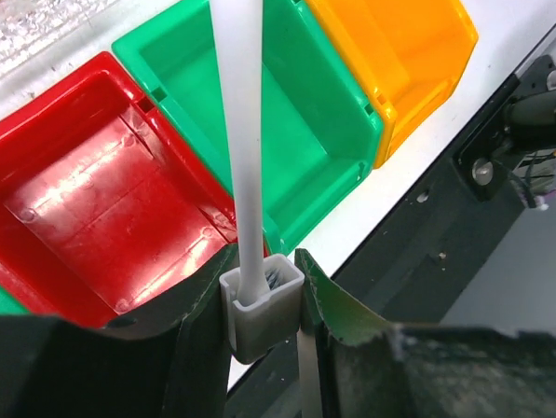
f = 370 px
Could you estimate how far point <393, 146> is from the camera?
about 0.313 m
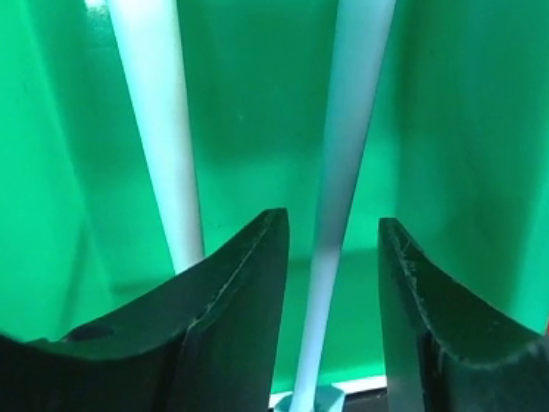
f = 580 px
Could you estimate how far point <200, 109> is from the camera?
about 0.166 m
